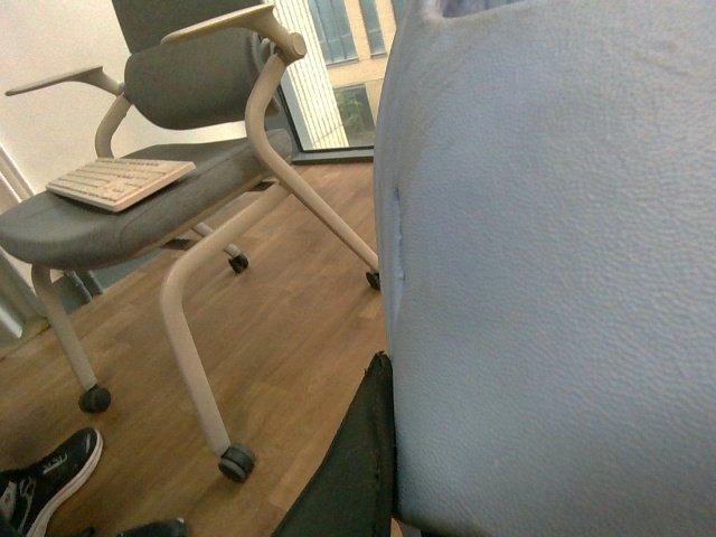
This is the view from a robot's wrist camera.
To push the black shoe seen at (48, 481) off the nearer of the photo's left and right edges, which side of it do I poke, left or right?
right

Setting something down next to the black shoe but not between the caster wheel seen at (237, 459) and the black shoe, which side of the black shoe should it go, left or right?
left

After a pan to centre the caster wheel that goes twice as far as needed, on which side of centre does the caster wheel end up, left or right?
right

